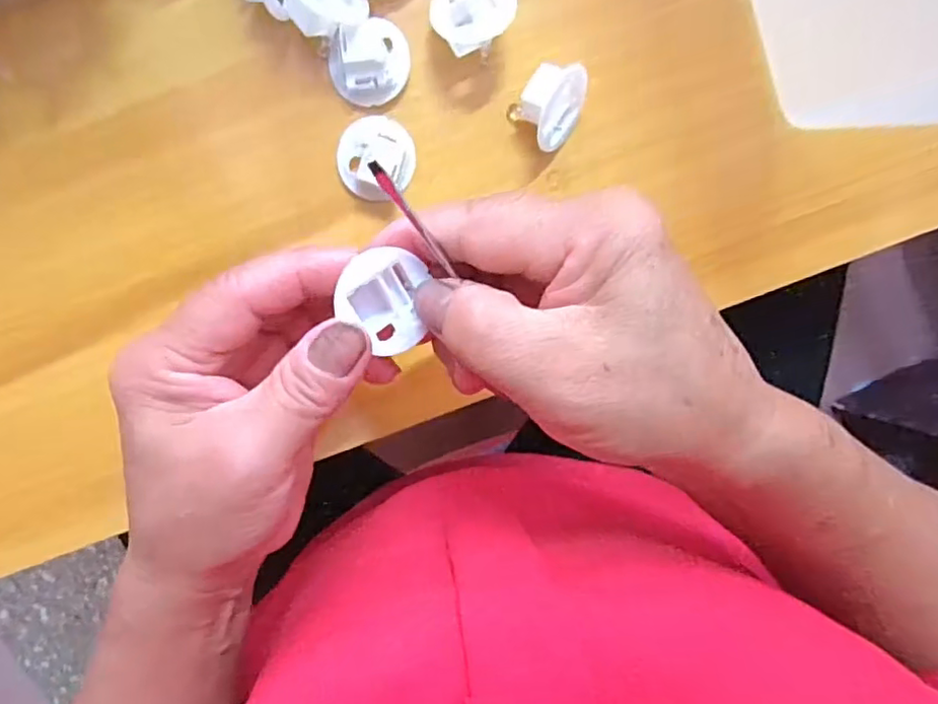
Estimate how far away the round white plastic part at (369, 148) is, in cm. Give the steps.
Edge pixels: (376, 115), (376, 202)
Real size ≈ 3.7 cm
Size in the image = 202 - 115 = 87 px
Focal length ≈ 630 px
Depth = focal length × real size / size in the image = 630 × 3.7 / 87 = 26.8 cm
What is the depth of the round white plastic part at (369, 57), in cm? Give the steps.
Edge pixels: (369, 17), (369, 109)
Real size ≈ 3.7 cm
Size in the image = 109 - 17 = 92 px
Depth = focal length × real size / size in the image = 630 × 3.7 / 92 = 25.3 cm
